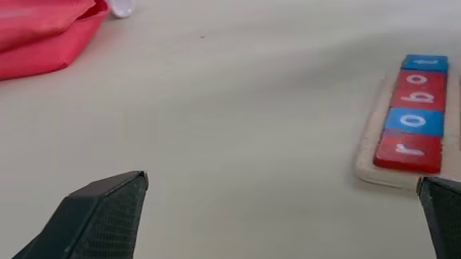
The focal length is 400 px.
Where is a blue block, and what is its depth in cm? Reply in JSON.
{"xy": [420, 122], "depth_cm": 23.1}
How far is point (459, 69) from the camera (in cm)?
29.1
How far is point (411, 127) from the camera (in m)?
0.227
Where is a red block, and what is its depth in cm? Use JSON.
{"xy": [409, 152], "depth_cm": 20.7}
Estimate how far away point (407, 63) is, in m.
0.305
